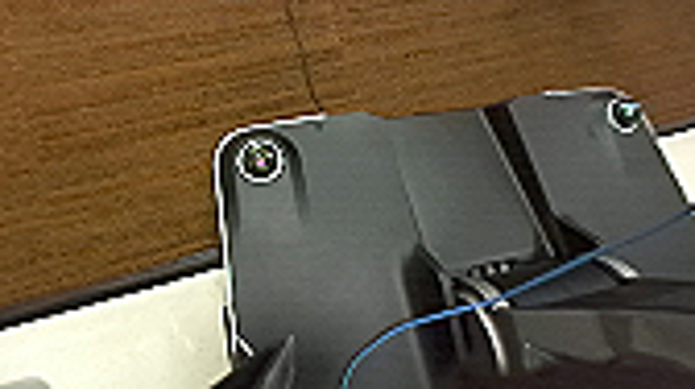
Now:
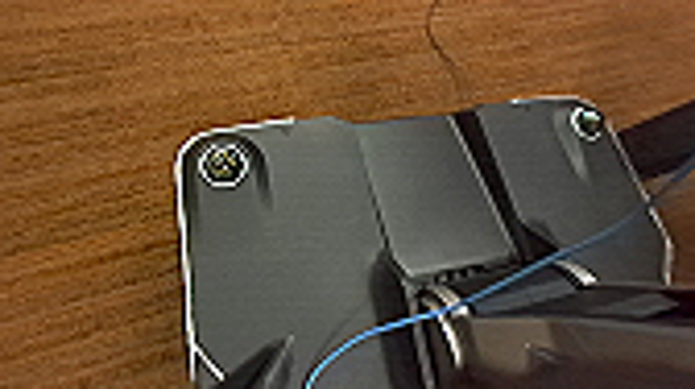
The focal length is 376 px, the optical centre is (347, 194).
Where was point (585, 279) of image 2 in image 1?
[627, 274]
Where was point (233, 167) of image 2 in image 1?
[270, 163]
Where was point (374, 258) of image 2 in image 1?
[409, 253]
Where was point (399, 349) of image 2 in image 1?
[436, 339]
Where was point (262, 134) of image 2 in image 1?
[296, 130]
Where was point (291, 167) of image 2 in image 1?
[325, 162]
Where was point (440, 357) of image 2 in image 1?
[479, 350]
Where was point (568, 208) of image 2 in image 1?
[604, 202]
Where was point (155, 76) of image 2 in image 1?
[185, 75]
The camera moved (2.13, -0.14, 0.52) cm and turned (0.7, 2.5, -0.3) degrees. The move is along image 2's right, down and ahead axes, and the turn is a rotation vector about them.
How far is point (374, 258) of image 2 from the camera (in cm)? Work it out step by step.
Same point in image 1: (409, 253)
Lens distortion: small
Corrected for the turn = (409, 253) rotated by (-0.7, -2.5, 0.3) degrees = (392, 258)
Parallax in x = 392 - 374 = 18 px
Pixels from centre = 392 - 347 = 45 px
Depth = (focal length * move right - pixels from centre * move ahead) / parallax = (376 * 2.13 - 45 * 0.52) / 18 = (800.88 - 23.4) / 18 = 777.48 / 18 = 43.2 cm
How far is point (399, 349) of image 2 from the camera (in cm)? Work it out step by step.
Same point in image 1: (436, 339)
Lens distortion: small
Corrected for the turn = (436, 339) rotated by (-0.7, -2.5, 0.3) degrees = (418, 343)
Parallax in x = 418 - 399 = 19 px
Pixels from centre = 418 - 347 = 71 px
Depth = (focal length * move right - pixels from centre * move ahead) / parallax = (376 * 2.13 - 71 * 0.52) / 19 = (800.88 - 36.92) / 19 = 763.96 / 19 = 40.2 cm
